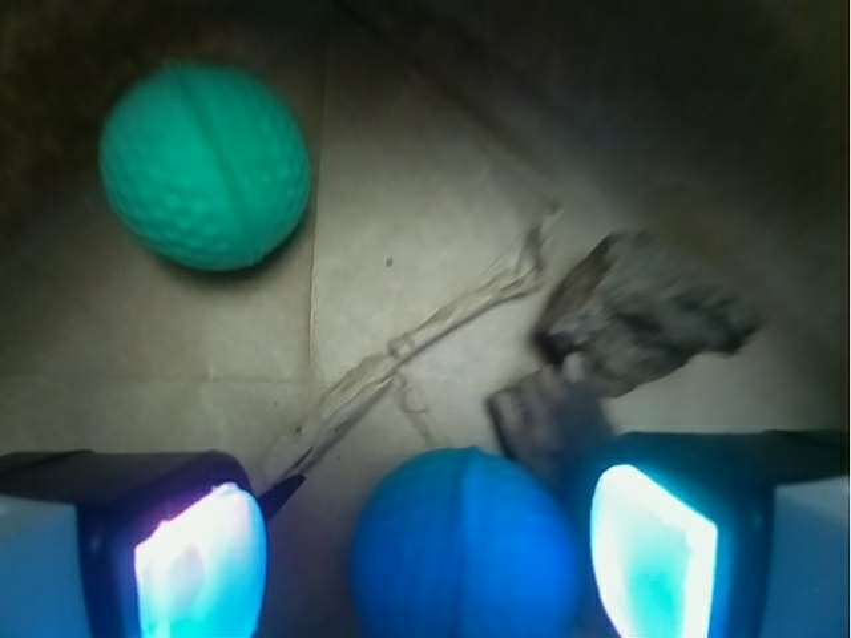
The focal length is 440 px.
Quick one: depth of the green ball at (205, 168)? Roughly 2.9 inches from the viewpoint.
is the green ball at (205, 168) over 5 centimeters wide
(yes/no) No
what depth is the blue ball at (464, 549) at Estimated at 2.5 inches.
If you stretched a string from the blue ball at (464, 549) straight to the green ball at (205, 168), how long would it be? Just about 2.9 inches.
